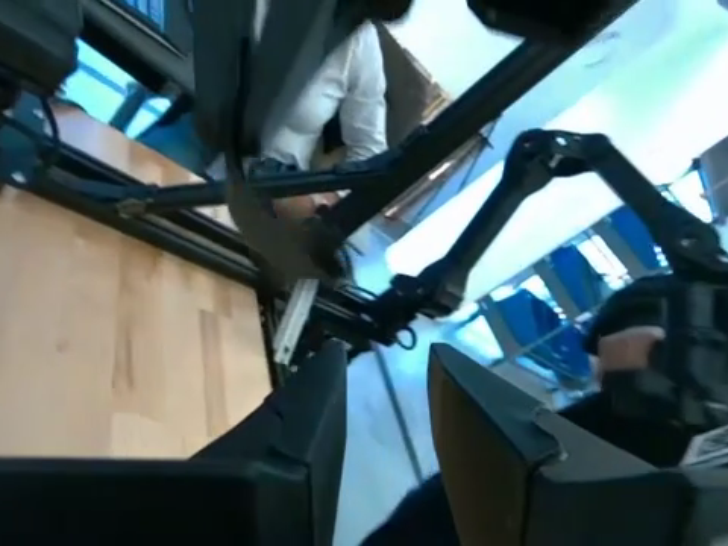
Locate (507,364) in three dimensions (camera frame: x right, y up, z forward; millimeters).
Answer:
(1080, -697, 3772)

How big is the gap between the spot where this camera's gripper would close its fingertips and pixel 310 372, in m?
0.027

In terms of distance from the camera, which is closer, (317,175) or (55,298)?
(55,298)

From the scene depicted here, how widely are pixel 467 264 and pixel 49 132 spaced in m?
0.543

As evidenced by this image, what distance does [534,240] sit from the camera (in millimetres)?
3407

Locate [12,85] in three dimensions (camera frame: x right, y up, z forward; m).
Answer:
(-0.284, 0.152, 0.379)

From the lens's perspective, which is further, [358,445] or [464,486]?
[358,445]

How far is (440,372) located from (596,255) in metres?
3.892

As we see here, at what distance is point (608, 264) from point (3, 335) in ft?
12.489

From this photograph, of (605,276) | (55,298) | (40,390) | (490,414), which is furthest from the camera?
(605,276)

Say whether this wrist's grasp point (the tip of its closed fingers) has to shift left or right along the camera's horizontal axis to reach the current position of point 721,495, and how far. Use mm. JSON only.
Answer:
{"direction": "right", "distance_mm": 22}

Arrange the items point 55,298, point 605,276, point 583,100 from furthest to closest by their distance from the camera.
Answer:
point 605,276
point 583,100
point 55,298

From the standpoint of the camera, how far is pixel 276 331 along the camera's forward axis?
1.973 ft

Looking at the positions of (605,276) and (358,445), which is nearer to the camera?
(358,445)

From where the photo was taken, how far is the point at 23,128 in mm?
427

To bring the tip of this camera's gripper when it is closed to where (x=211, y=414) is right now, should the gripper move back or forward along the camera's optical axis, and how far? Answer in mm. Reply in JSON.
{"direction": "forward", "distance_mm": 349}

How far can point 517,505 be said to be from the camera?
65mm

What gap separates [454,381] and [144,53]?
0.747 meters

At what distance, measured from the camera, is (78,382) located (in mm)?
373

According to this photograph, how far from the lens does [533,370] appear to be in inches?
154.32

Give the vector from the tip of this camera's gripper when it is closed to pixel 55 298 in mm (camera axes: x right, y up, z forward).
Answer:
(-267, -1, 291)

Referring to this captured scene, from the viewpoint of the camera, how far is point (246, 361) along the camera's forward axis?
54.2cm

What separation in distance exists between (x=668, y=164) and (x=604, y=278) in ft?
2.809

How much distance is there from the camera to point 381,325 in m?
0.796

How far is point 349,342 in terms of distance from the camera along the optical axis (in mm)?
767

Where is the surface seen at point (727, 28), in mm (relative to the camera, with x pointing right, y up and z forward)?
(1971, 1332, 2765)

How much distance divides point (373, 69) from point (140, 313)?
778 mm
